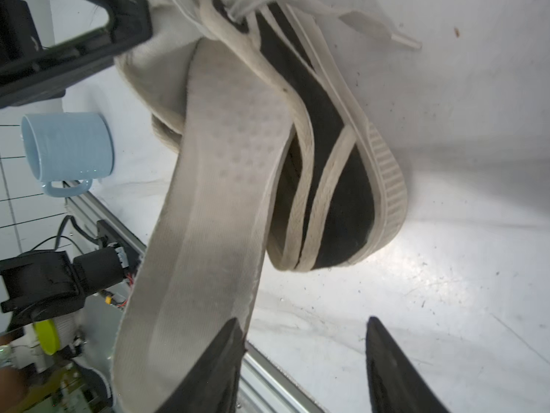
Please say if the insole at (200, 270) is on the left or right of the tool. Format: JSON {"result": "left"}
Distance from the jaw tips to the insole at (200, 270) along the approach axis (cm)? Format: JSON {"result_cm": 2.8}
